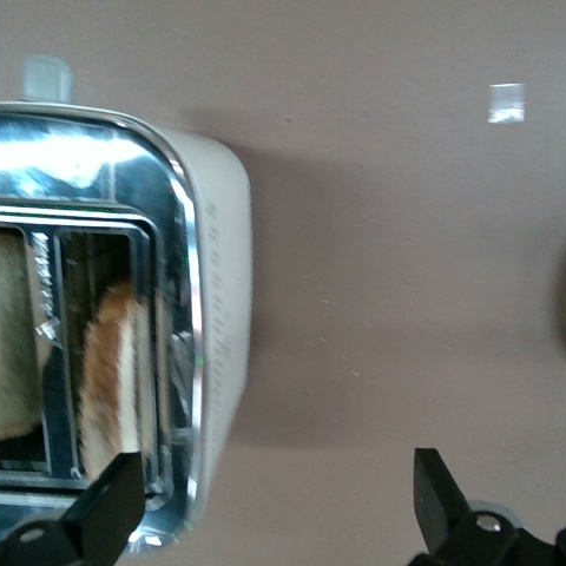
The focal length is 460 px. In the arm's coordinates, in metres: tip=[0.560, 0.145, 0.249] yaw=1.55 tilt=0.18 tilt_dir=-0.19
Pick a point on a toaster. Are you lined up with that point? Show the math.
Toaster: at (111, 197)
Going straight down, the gripper lands at: (306, 283)
Gap right in the image ≈ -0.081 m
Gap up in the image ≈ 0.090 m
Image right, in the arm's axes = (cos(yaw), sin(yaw)) = (cos(1.55), sin(1.55)) = (0.021, 1.000)
Image up, in the arm's axes = (-sin(yaw), cos(yaw)) = (-1.000, 0.021)
Move = gap right × image right + gap up × image up = -0.081 × (0.021, 1.000) + 0.090 × (-1.000, 0.021) = (-0.092, -0.079) m
Target = tip + move = (0.560, 0.145) + (-0.092, -0.079) = (0.468, 0.066) m
Distance to move = √((-0.092)² + (-0.079)²) = 0.121 m
Lined up (within 0.02 m)? 0.121 ≥ 0.02, so no
